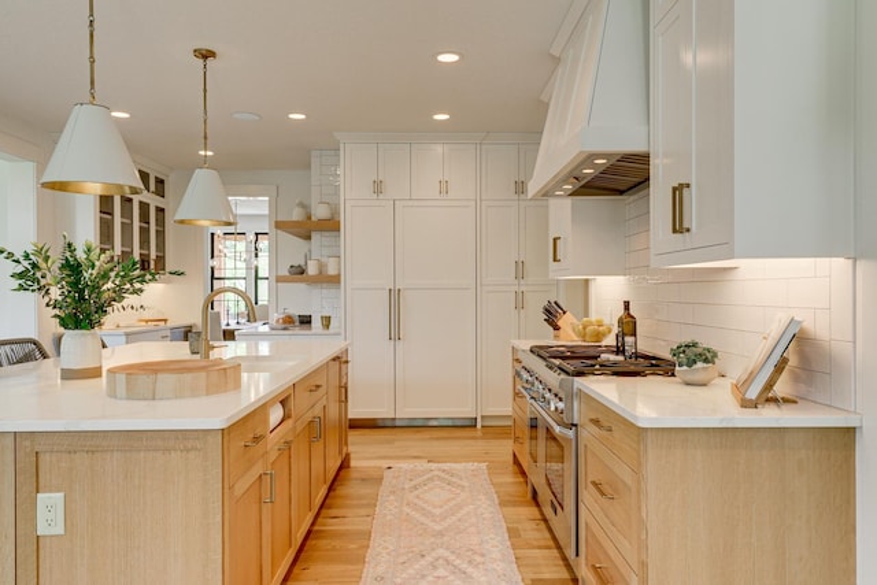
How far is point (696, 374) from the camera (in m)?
2.105
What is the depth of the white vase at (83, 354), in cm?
233.0
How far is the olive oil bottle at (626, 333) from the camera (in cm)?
295.5
